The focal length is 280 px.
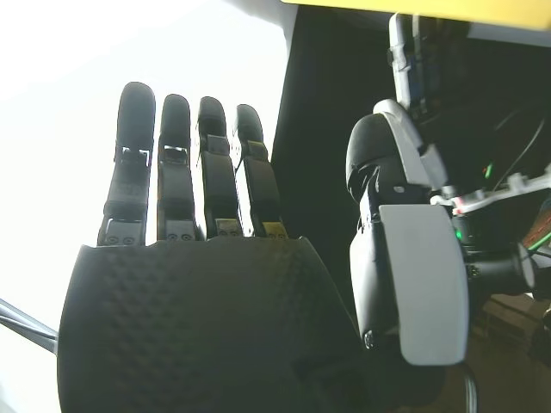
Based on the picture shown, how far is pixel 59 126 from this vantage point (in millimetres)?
317

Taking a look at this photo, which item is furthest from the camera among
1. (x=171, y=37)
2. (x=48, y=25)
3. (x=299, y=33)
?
(x=299, y=33)

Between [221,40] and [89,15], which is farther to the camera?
[221,40]

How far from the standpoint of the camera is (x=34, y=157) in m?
0.307

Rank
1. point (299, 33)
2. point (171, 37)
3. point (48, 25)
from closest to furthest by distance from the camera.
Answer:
point (48, 25) → point (171, 37) → point (299, 33)

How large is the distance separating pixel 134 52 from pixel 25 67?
0.128m

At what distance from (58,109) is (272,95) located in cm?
37.8

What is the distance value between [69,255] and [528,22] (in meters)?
0.617

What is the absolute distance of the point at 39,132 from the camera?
0.998 feet

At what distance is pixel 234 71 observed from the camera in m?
0.482

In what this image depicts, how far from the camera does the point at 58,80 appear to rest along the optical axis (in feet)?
1.000

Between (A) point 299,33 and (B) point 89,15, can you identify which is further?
(A) point 299,33

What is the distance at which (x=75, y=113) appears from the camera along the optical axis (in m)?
0.325

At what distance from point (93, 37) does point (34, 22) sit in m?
0.059

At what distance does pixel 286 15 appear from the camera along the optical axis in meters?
0.538

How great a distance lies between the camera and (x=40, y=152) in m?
0.311

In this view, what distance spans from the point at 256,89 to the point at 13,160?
1.305ft

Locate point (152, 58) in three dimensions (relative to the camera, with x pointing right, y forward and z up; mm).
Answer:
(-175, 375, 230)

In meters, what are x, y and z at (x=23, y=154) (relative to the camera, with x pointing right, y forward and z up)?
(-0.292, 0.299, 0.078)

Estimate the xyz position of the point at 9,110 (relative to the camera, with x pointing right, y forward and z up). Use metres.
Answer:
(-0.294, 0.280, 0.122)

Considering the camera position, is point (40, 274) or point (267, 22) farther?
point (267, 22)

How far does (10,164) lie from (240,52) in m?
0.383

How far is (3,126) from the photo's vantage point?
0.281m
